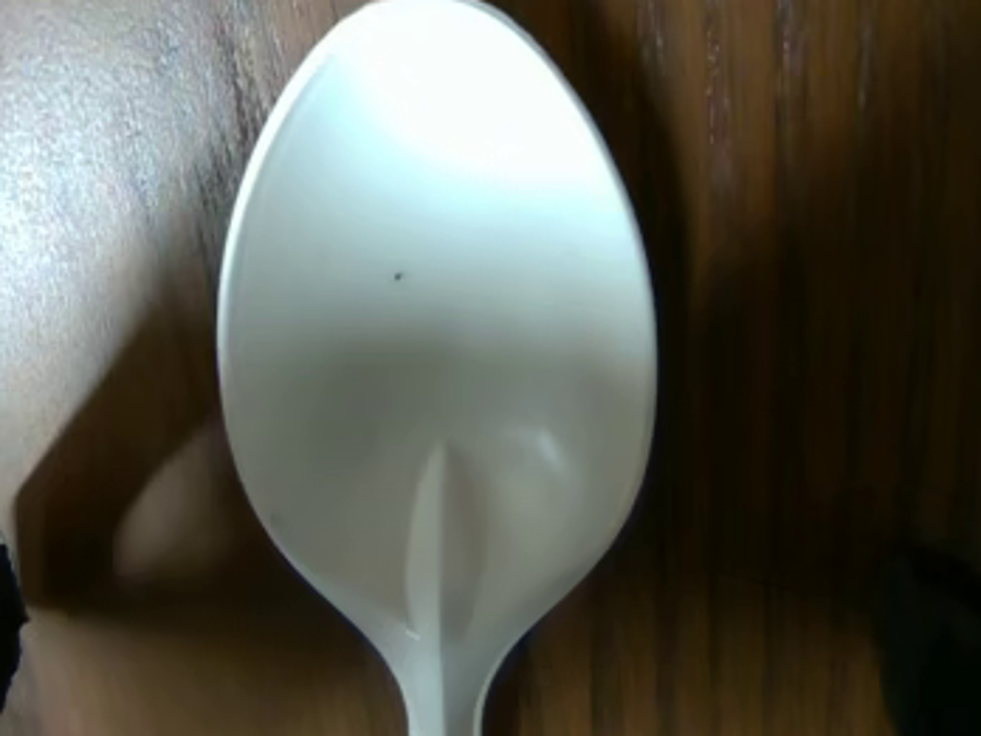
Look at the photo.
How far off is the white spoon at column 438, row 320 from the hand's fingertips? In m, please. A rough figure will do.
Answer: 0.03
